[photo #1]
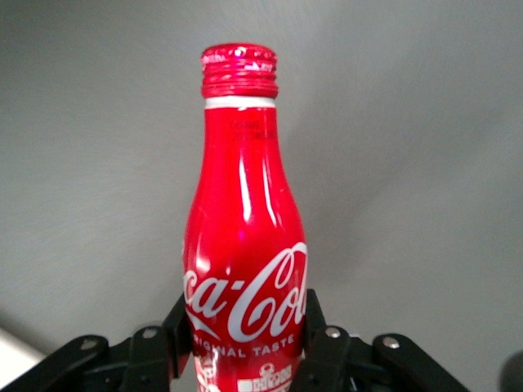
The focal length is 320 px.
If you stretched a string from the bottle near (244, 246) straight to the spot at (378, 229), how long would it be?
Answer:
0.197 metres
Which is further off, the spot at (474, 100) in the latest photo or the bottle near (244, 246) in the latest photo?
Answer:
The spot at (474, 100) in the latest photo
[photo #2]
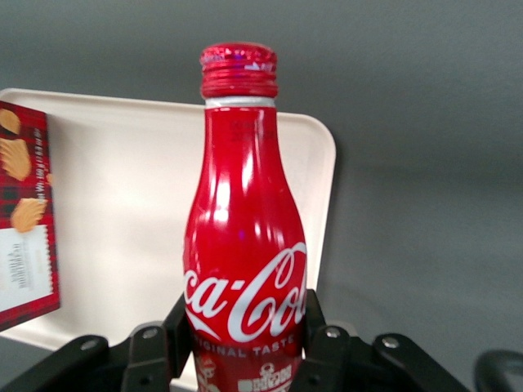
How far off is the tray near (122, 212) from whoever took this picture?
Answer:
0.318 metres
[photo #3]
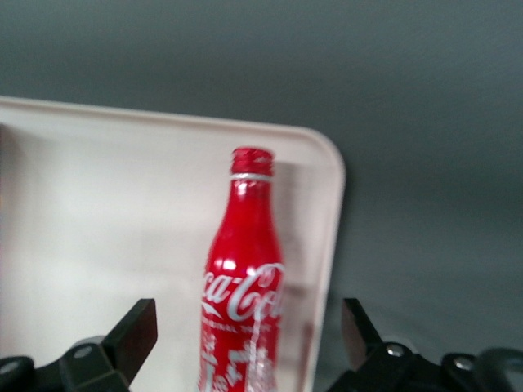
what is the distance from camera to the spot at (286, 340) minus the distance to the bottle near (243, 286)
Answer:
0.039 metres
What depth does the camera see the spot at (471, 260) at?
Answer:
0.211 metres
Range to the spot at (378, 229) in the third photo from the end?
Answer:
0.270 metres
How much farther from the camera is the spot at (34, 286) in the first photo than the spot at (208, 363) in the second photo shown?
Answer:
0.135 metres
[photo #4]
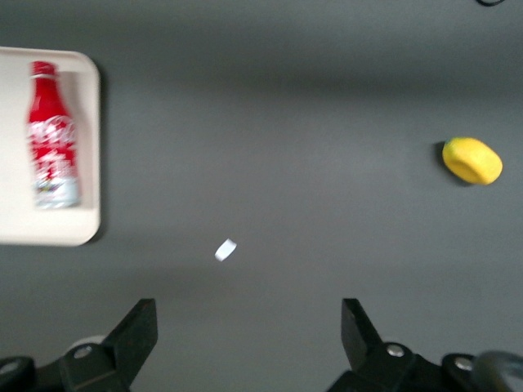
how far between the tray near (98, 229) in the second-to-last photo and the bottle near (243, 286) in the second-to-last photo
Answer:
0.147 metres
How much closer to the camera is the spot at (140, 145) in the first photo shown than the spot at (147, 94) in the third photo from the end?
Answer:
0.076 metres
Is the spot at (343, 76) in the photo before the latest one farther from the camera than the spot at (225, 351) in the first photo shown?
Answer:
Yep
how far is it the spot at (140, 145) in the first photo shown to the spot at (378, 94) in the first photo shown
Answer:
0.189 metres
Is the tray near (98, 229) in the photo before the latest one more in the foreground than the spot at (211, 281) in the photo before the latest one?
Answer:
Nope
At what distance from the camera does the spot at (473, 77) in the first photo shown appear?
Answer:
0.253 metres
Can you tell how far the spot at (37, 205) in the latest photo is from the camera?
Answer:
0.424 metres
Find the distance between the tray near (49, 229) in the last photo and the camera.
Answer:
0.451 metres
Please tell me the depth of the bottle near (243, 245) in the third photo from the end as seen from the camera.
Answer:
0.103 metres
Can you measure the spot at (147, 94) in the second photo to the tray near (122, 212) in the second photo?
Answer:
0.121 metres
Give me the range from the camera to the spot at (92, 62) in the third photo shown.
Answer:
0.273 metres
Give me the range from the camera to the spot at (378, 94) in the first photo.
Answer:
0.248 metres
